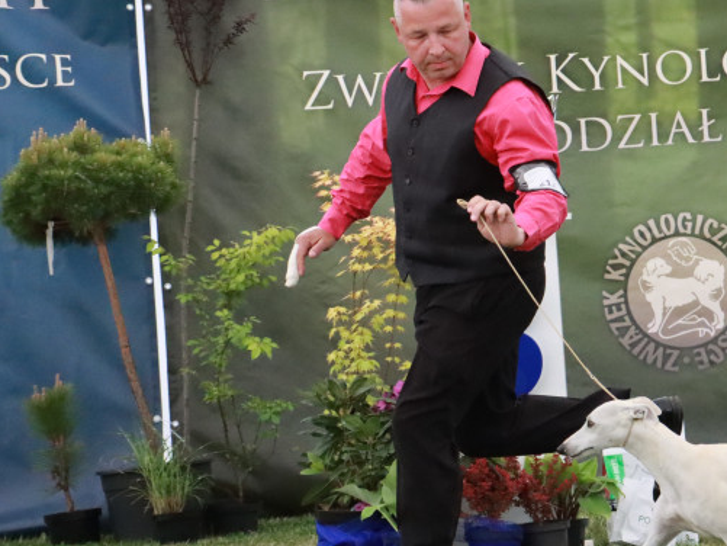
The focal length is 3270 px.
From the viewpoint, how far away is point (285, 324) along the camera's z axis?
53.8 feet

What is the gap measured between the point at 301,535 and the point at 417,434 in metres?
5.69

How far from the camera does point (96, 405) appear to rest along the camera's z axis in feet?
53.2

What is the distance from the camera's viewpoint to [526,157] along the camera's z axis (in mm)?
8735

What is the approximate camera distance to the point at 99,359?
16285mm

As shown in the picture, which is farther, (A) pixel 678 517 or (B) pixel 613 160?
(B) pixel 613 160

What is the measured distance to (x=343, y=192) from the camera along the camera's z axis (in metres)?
9.78

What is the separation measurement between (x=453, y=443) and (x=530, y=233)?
3.45 feet

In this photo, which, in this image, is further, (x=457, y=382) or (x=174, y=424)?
(x=174, y=424)

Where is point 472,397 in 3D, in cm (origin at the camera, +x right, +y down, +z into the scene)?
(31, 35, 920)

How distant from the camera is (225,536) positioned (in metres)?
15.1

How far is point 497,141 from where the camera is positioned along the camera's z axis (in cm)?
885

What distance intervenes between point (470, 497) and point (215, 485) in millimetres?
4354

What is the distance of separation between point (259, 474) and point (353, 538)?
445cm

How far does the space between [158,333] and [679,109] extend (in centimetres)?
287

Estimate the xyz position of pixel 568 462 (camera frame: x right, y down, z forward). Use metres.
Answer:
(0.75, 0.69, 11.97)

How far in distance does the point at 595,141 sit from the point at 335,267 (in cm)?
150

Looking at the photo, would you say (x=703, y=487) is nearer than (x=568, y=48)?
Yes

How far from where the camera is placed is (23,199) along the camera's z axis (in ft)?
48.0

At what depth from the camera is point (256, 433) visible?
53.5 ft

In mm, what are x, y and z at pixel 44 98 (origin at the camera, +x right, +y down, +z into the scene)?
(-1585, -869, 16336)
